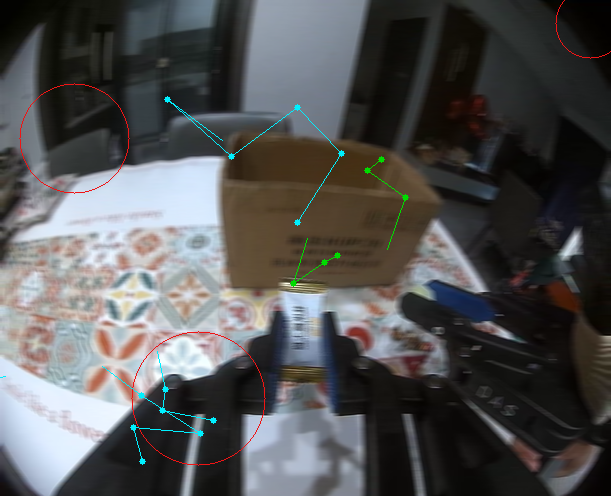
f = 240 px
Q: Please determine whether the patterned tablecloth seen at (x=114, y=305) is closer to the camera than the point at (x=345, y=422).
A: no
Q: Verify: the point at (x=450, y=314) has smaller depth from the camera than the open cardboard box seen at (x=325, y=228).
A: yes
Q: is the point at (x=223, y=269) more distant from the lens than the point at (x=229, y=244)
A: yes
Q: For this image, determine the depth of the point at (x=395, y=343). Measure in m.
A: 0.264 m
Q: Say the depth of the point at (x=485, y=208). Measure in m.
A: 2.478 m
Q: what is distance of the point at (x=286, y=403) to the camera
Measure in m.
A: 0.203 m
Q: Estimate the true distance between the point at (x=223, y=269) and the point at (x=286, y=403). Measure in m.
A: 0.190 m
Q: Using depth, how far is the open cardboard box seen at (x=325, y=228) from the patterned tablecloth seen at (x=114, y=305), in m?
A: 0.288 m
